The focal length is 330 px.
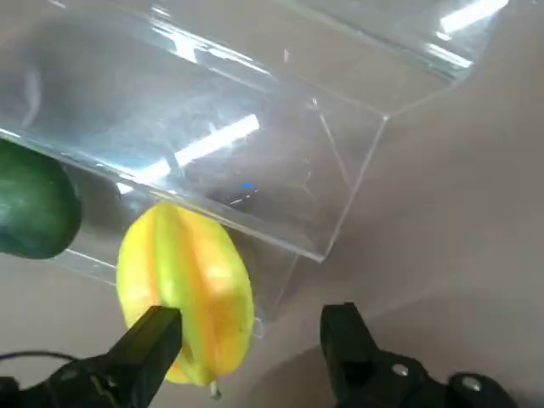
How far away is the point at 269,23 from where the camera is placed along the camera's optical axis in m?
0.234

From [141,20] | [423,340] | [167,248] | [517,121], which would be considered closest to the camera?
[167,248]

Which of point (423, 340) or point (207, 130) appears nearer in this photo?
point (207, 130)

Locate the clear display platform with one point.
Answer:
(340, 128)

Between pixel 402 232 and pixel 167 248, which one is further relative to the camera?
pixel 402 232

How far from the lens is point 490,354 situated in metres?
0.277

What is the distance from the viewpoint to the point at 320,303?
0.867 ft

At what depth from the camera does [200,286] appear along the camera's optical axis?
0.570 feet

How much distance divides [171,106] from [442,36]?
20.6 centimetres

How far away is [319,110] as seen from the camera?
0.798 feet

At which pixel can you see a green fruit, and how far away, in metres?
(33, 209), 0.170 metres

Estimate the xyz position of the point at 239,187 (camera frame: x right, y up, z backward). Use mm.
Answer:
(-27, 15, -249)

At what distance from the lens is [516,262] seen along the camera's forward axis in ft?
0.873

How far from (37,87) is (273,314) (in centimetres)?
24.3

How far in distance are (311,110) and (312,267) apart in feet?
0.394

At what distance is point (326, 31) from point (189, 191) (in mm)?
155

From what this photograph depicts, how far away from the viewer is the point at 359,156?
0.817 ft

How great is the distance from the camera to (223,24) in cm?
23.3

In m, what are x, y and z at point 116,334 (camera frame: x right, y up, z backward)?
(-0.126, -0.102, -0.261)
